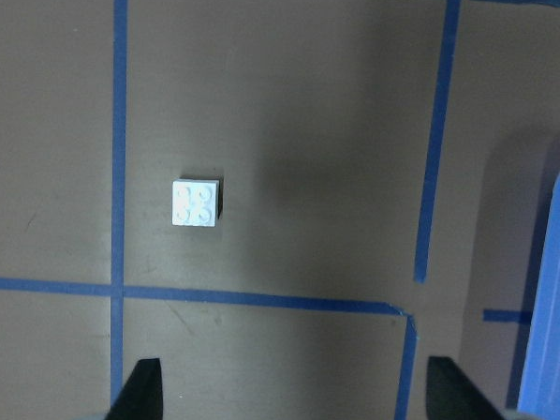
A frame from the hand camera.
Relative to the gripper, where exactly is the white block at <195, 195>: left/right, above/below, ahead/behind?
64 mm to the left, 47 mm up and 166 mm forward
